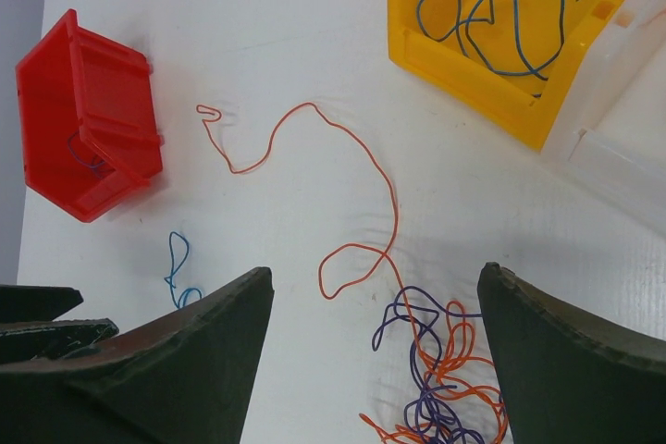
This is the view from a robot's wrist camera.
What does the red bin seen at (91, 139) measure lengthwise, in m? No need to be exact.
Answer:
0.19 m
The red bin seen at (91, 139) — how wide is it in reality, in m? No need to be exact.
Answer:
0.13 m
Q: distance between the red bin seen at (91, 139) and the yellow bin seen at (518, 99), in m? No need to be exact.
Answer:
0.37 m
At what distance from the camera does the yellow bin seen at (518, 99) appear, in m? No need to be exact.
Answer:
0.21 m
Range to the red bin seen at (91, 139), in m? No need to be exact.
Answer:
0.36 m
